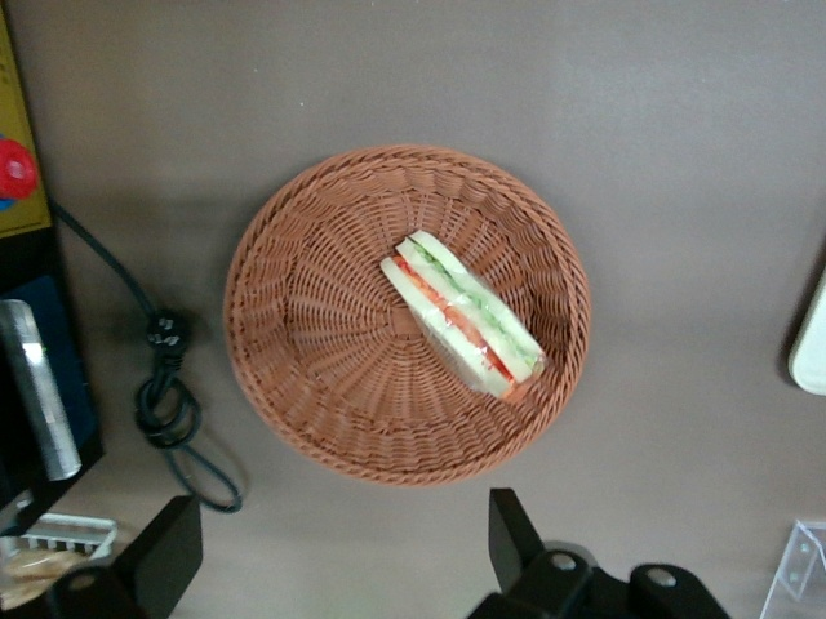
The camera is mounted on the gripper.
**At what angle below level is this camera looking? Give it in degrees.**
71

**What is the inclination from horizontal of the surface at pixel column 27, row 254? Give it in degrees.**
83

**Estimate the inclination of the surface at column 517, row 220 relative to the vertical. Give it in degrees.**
28

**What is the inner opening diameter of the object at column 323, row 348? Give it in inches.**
10.8

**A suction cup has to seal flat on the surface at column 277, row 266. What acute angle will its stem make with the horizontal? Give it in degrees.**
29

